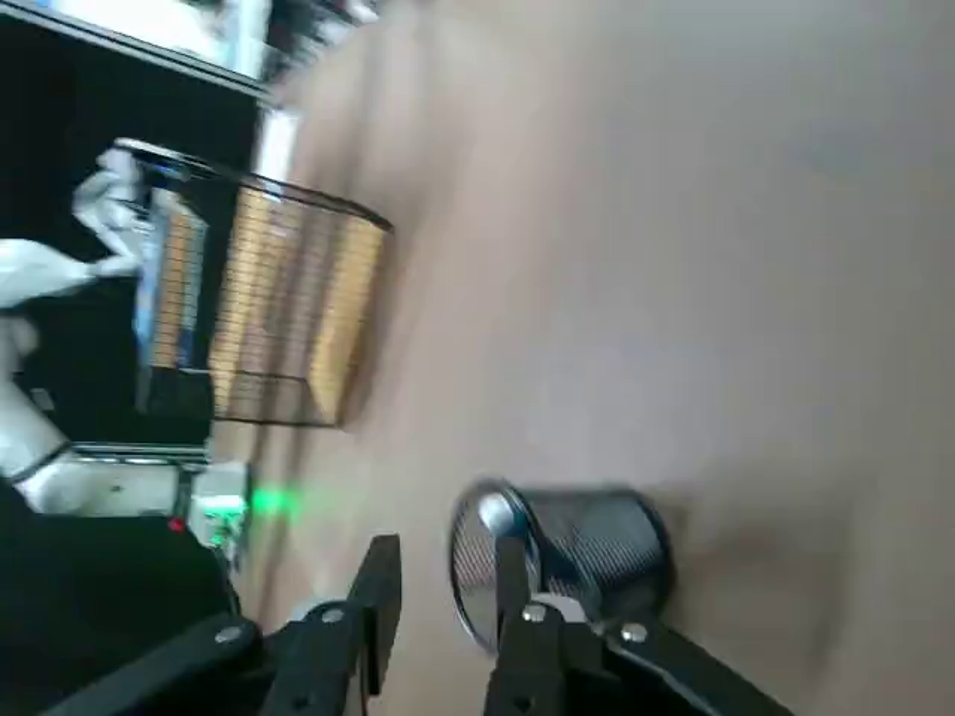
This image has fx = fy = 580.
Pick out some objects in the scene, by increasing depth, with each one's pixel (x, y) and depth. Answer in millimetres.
- black mesh pen holder: [606, 549]; 302 mm
- black wire basket: [258, 288]; 735 mm

